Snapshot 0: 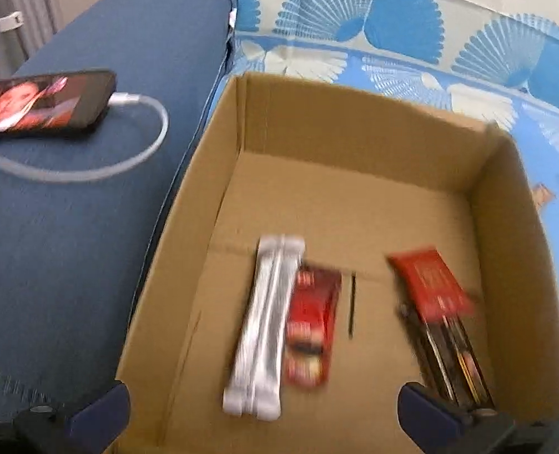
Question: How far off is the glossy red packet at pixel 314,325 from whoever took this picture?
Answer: Around 32.4 centimetres.

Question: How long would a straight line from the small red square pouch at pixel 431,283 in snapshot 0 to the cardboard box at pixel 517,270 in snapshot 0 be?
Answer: Around 8.0 centimetres.

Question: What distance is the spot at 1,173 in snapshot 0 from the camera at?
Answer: Around 23.8 centimetres.

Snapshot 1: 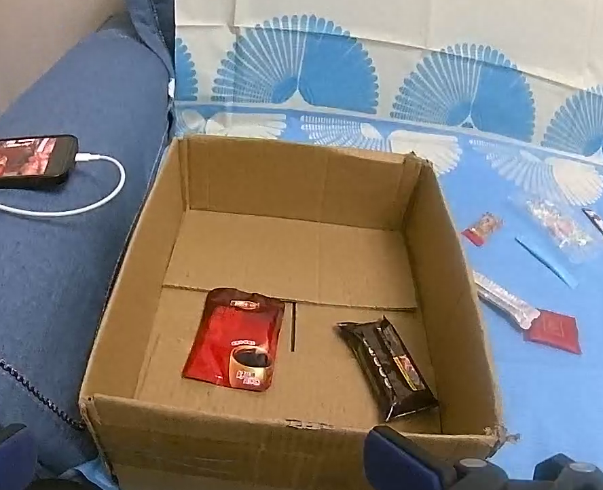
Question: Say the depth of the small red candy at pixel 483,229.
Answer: Around 67.4 centimetres.

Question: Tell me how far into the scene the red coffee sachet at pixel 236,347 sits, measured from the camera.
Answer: Around 44.1 centimetres.

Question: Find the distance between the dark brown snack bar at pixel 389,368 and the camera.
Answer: Around 43.0 centimetres.

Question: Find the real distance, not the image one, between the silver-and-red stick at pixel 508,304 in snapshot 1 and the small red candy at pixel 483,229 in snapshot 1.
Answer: Around 14.5 centimetres.

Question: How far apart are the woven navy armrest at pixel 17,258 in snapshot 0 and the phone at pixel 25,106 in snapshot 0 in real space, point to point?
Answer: Around 13.2 centimetres.

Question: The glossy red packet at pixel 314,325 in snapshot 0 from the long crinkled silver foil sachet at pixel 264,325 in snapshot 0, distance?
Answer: Around 4.4 centimetres.

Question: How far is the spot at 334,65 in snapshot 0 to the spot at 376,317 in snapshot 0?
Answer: Around 44.5 centimetres.

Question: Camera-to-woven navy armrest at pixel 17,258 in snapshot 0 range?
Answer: Around 21.6 centimetres.

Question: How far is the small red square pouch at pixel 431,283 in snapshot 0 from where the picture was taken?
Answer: Around 34.8 centimetres.

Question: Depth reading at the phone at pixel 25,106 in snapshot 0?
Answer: Around 26.9 centimetres.

